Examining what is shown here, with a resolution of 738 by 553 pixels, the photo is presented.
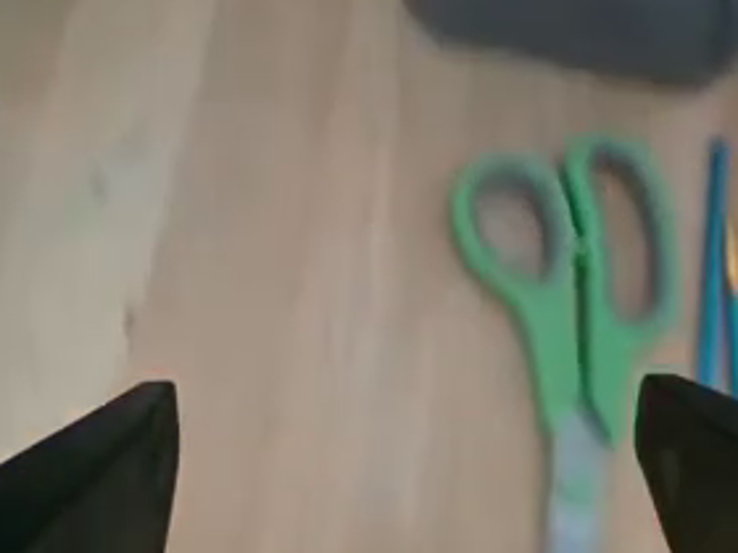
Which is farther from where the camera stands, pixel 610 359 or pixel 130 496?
pixel 610 359

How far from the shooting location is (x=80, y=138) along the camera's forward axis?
276 mm

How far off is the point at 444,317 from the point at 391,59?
9.5 cm

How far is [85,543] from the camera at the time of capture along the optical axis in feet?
0.249

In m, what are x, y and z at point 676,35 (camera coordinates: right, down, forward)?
(0.098, -0.078, 0.277)

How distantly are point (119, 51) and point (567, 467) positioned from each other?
201 mm

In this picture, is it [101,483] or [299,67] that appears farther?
[299,67]

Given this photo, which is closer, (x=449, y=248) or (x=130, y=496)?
(x=130, y=496)

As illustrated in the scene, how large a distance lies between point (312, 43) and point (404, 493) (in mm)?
156

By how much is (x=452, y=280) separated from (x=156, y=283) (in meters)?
0.095

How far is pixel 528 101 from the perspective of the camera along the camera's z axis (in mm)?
305

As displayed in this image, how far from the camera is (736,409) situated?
9.5cm

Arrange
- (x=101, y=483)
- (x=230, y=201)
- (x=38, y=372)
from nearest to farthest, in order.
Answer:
1. (x=101, y=483)
2. (x=38, y=372)
3. (x=230, y=201)

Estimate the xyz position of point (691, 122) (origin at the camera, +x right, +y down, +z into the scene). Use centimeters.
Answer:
(11.6, -5.6, 31.3)

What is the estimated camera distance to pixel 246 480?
0.830ft

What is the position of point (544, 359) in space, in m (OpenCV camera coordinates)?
(0.056, 0.026, 0.278)

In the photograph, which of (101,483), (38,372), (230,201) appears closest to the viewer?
(101,483)

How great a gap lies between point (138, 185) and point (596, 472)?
0.564 ft

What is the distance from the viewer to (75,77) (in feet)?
0.924

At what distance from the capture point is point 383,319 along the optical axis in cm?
27.4

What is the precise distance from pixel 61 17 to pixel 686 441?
0.261 meters

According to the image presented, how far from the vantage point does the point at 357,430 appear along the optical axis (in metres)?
0.263

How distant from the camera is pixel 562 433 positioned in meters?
0.273
